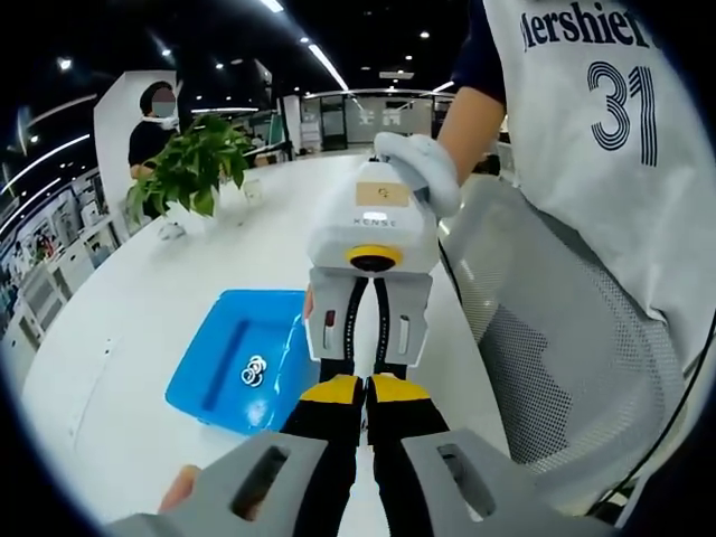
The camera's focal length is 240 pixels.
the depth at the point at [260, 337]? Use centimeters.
27.0 centimeters
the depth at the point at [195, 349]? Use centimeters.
19.7 centimeters
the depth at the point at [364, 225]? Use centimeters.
10.3 centimeters
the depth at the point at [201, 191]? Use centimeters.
47.2 centimeters
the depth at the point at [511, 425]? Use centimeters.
17.6 centimeters
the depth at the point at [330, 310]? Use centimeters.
16.0 centimeters
